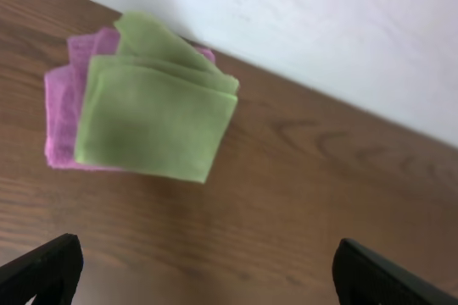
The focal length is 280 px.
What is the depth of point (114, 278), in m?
0.334
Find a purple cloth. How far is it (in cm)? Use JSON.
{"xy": [64, 77], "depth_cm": 31.3}
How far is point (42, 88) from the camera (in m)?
0.349
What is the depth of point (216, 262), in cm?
38.7
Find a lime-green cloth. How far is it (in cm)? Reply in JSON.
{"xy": [161, 98], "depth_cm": 28.2}
